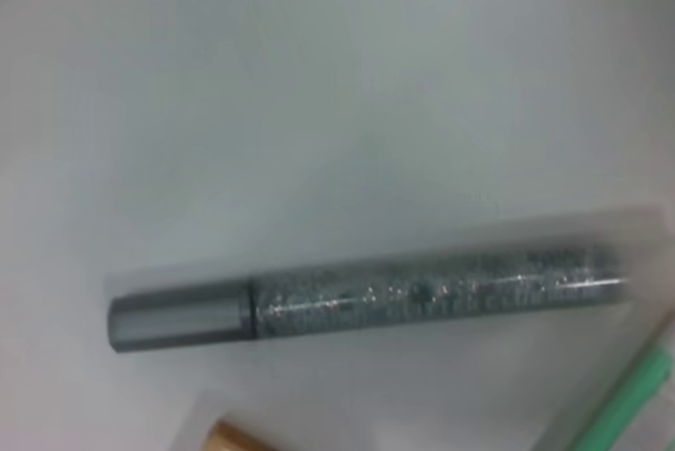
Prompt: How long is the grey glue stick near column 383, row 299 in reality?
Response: Around 11.4 cm

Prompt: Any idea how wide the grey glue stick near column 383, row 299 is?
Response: Around 1.4 cm

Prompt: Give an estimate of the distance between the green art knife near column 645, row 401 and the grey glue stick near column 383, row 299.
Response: Around 6.0 cm

